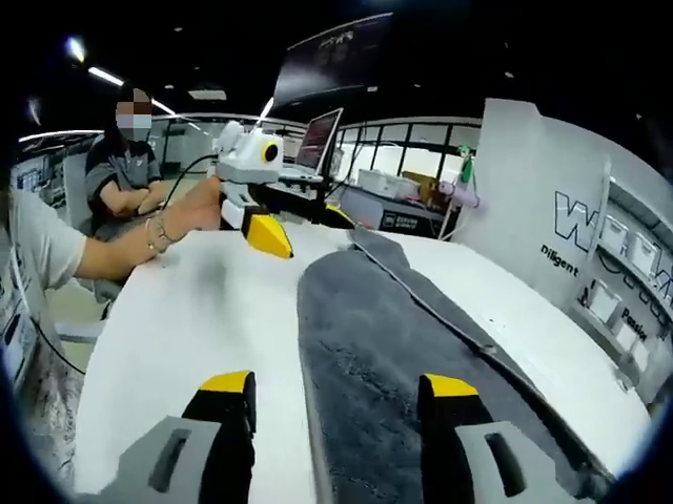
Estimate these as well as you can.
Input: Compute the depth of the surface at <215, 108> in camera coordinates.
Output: 417.0 cm
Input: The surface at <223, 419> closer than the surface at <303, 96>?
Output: Yes
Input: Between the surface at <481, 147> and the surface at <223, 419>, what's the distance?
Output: 299.2 cm
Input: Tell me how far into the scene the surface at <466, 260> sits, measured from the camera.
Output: 71.0 cm
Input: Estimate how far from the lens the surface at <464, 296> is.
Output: 42.2 cm
